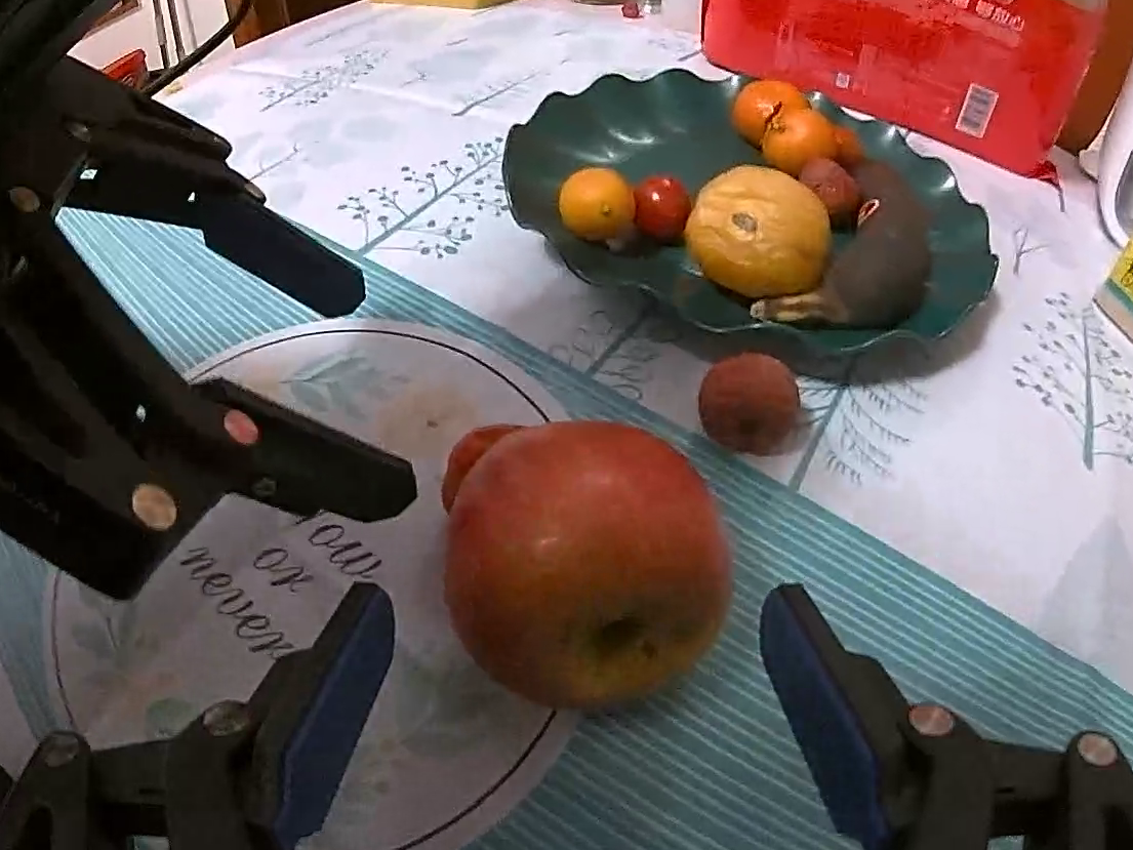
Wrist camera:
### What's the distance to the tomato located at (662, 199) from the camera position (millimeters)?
246 millimeters.

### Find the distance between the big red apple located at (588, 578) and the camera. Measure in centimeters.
11.2 centimeters.

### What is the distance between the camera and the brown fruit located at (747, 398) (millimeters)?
183 millimeters.

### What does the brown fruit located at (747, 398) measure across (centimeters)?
3.2 centimeters.

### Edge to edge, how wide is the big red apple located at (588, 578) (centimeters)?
5.8 centimeters.

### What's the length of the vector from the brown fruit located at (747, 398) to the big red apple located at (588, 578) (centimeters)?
9.4 centimeters.

